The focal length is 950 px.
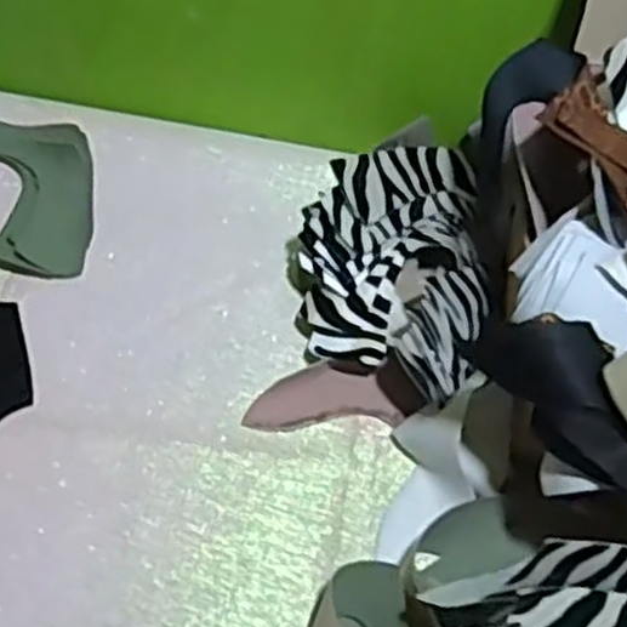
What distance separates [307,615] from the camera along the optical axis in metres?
0.571

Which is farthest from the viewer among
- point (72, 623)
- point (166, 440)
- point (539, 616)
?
point (166, 440)

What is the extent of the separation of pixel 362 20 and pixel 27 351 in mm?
329

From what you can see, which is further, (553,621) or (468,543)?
(468,543)

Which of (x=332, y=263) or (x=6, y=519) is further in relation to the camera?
(x=332, y=263)

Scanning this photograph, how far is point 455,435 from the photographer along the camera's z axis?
58.6cm

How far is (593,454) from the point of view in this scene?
493 mm

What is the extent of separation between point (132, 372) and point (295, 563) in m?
0.172

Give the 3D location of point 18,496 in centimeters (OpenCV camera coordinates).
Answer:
(-18.9, 11.7, 59.6)

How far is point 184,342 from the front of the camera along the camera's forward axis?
668mm

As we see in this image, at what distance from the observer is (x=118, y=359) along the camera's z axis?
65.4 centimetres

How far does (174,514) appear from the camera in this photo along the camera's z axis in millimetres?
602

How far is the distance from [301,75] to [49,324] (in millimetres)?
267

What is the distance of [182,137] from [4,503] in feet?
1.050

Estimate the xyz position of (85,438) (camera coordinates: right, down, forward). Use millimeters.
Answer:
(-152, 83, 623)

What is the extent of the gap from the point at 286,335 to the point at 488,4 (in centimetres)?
25.8

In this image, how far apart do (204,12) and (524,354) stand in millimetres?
353

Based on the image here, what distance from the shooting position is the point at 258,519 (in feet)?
1.990

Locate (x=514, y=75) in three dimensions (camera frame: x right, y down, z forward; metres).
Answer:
(0.126, -0.149, 0.613)

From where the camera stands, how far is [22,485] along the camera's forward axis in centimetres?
60.0

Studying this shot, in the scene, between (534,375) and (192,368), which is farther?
(192,368)

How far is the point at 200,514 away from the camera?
603mm

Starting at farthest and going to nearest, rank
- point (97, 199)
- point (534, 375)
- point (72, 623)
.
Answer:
1. point (97, 199)
2. point (72, 623)
3. point (534, 375)
